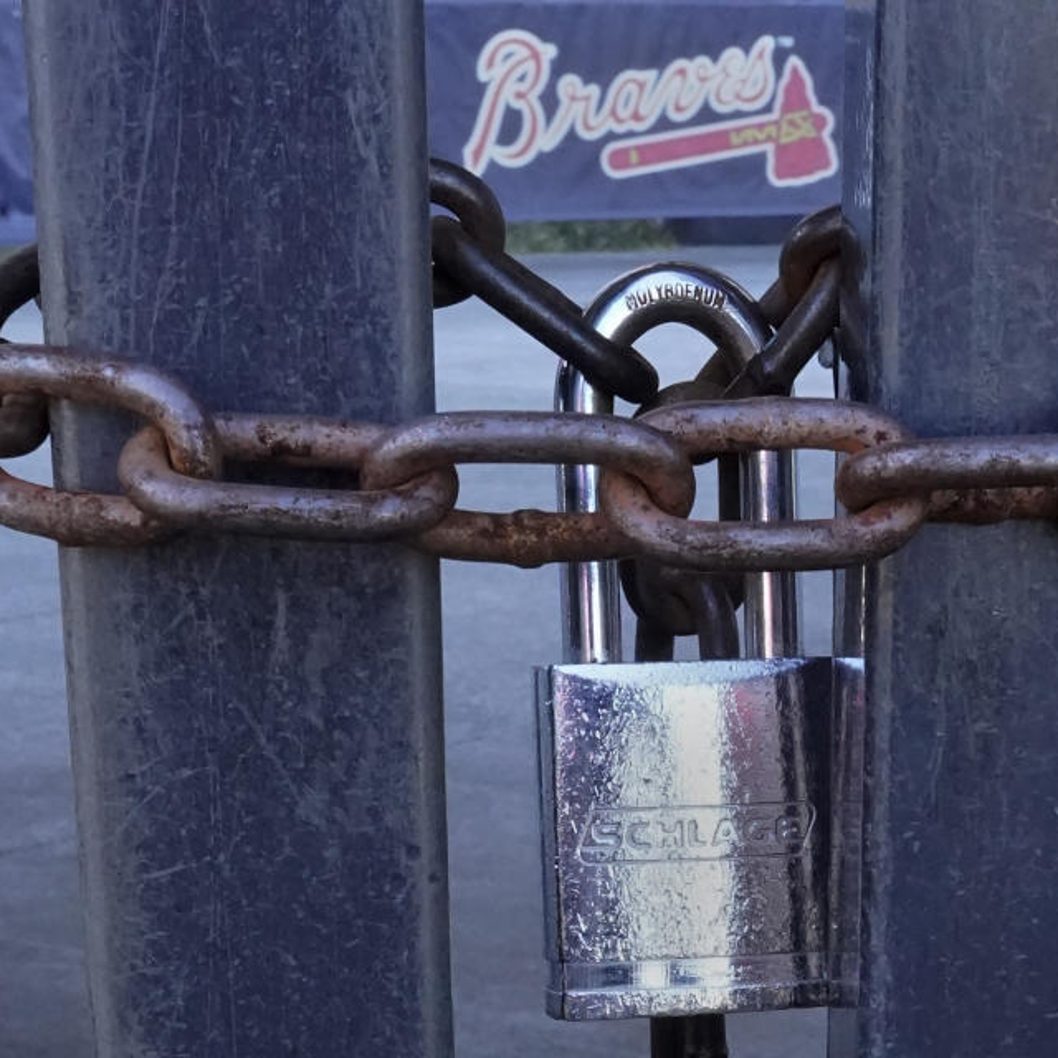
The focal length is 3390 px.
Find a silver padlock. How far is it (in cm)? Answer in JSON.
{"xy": [688, 762], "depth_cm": 56.0}
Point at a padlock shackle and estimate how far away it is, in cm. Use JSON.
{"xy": [757, 478], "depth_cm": 61.3}
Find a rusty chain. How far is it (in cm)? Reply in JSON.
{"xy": [633, 452], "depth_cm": 48.7}
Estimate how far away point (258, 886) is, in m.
0.51
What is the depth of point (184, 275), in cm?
49.4
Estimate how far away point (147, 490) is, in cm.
48.4
